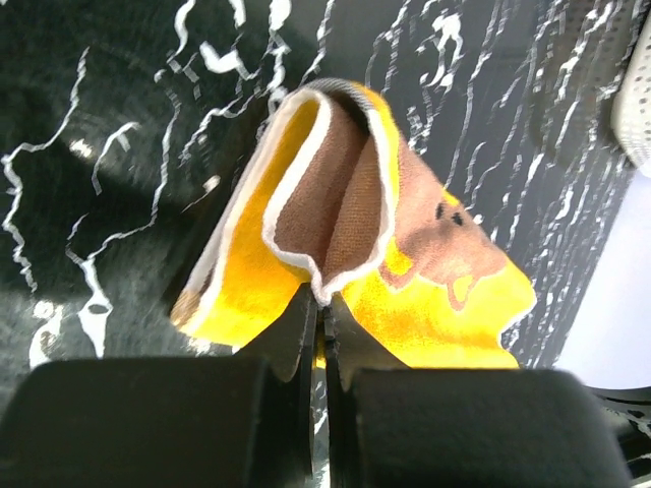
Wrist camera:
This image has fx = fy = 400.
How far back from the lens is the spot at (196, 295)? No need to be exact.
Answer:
16 cm
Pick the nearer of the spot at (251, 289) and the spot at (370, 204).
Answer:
the spot at (370, 204)
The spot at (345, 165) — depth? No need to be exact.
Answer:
16 cm
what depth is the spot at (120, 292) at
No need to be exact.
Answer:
15 cm
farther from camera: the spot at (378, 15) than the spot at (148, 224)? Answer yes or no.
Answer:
yes
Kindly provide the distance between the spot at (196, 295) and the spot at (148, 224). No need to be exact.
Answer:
3 cm
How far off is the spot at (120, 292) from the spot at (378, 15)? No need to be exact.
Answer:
18 cm
